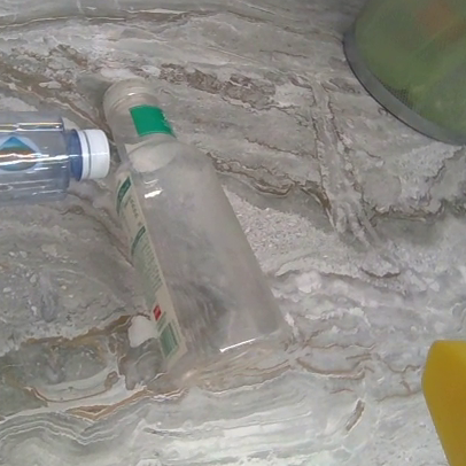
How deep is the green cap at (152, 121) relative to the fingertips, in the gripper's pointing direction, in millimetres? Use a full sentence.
Measured along the approach axis, the fingertips are short of the green cap at (152, 121) by 225 mm.

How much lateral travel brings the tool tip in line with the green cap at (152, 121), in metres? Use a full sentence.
The lateral move that lines the hand up with the green cap at (152, 121) is 0.031 m to the left.

